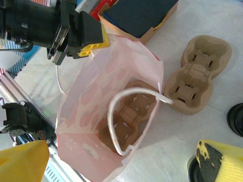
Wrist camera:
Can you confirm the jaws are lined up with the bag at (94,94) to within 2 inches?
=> no
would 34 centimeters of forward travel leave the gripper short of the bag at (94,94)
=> no
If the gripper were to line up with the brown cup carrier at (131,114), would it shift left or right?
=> right
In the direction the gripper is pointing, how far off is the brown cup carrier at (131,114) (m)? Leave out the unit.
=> 0.298
